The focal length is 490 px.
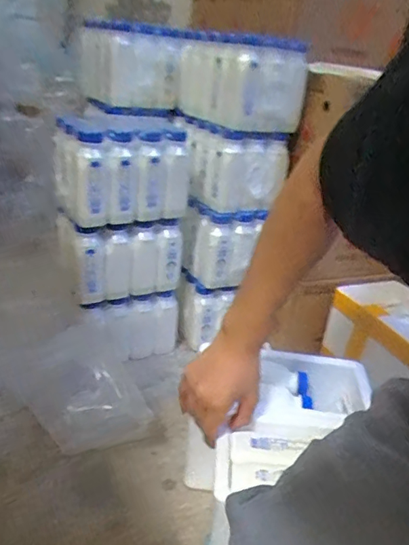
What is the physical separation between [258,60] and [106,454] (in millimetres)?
674

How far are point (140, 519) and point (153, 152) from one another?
55.2cm

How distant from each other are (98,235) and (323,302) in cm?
46.7

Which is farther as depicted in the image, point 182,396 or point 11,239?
point 11,239

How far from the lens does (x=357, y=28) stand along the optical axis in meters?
0.94

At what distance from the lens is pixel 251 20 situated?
3.425 ft

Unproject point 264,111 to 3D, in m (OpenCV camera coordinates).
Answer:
(0.107, -0.284, 0.865)

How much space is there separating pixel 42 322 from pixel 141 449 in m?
0.28

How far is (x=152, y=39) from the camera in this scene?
95.6 centimetres

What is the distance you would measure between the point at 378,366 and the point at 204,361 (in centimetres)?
45.4

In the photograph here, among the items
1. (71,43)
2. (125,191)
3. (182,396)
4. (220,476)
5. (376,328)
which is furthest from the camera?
(71,43)

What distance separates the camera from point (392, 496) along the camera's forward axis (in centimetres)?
25.5

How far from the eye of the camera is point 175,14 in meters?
1.32

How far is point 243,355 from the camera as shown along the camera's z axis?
57.4 cm

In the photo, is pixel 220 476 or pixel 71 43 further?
pixel 71 43

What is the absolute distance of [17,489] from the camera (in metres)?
0.68

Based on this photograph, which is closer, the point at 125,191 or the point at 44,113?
the point at 125,191

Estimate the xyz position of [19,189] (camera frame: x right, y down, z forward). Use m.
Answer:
(-0.385, -0.173, 1.020)

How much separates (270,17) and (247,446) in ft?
2.93

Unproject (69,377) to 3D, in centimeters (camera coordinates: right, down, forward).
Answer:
(-19.2, 15.0, 69.3)

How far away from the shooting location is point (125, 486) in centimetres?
70.3

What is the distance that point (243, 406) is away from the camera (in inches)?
23.14

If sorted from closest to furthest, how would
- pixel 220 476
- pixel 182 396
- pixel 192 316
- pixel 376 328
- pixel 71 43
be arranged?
pixel 220 476
pixel 182 396
pixel 376 328
pixel 192 316
pixel 71 43
